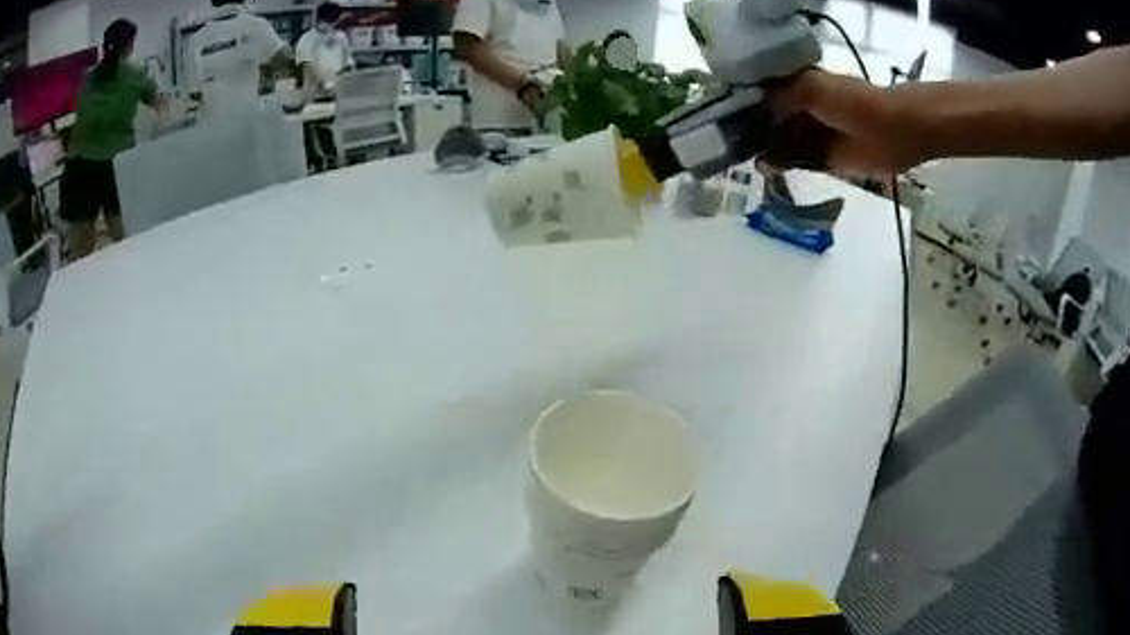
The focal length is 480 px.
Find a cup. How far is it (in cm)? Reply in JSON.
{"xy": [613, 455], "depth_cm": 20.0}
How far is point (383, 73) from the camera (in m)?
2.512
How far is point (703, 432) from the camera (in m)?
0.362
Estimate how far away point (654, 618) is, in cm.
23.6
